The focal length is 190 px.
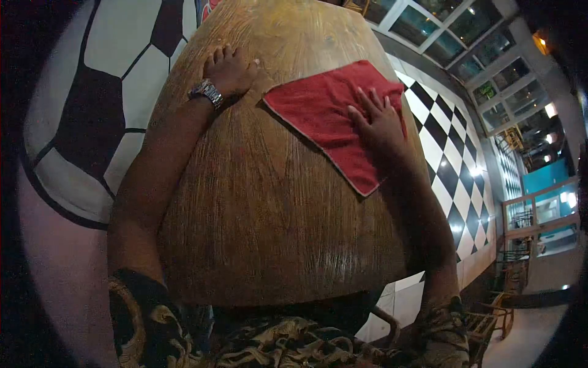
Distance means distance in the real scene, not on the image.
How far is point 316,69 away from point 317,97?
98mm

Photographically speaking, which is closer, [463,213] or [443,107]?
[463,213]

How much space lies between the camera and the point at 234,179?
28.5 cm

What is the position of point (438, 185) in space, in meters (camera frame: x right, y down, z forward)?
(1.239, -0.015, 1.443)

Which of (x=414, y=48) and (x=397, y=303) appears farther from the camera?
(x=414, y=48)

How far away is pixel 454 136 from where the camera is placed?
5.841 ft

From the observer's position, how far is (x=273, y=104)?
0.330m

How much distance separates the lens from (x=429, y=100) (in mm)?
1820

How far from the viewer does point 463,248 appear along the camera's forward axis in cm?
132.4

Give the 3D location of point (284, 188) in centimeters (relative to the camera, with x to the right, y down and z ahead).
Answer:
(-3.4, 0.2, 30.4)

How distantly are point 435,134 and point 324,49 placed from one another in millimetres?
1805

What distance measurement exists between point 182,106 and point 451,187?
7.167 ft

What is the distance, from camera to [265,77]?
1.126 ft

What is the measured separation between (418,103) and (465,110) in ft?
5.113

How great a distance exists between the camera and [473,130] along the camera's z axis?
2015mm

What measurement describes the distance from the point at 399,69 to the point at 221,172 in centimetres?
253.0

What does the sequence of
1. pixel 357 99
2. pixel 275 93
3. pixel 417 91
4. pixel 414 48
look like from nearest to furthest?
pixel 275 93
pixel 357 99
pixel 417 91
pixel 414 48

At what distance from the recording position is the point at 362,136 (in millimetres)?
356

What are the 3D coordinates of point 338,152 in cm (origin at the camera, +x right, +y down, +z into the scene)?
(6.2, -6.6, 34.5)

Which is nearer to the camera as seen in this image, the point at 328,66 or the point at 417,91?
the point at 328,66

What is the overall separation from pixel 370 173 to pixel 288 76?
0.270m

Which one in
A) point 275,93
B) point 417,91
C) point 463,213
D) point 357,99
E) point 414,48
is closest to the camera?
point 275,93

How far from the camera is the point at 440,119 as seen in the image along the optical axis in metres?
1.743
